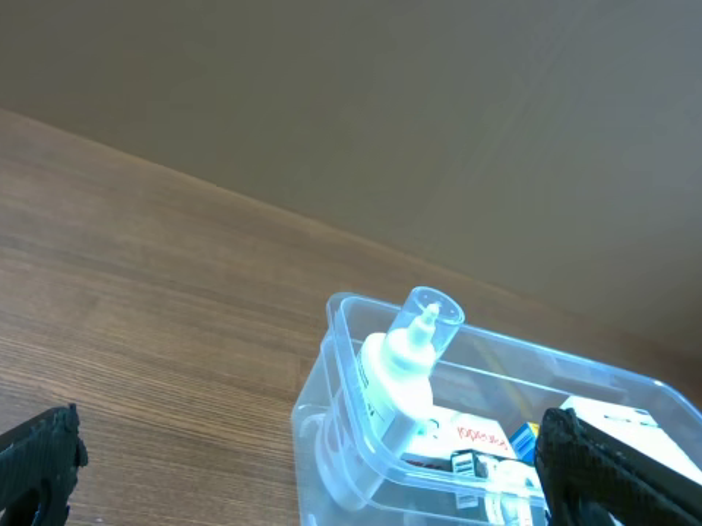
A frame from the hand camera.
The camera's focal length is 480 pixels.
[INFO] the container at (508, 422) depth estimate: 0.400m
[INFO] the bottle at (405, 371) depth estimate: 0.245m
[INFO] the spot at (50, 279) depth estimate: 0.330m
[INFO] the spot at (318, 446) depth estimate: 0.278m
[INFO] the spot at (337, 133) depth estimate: 0.570m
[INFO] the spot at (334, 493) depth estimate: 0.254m
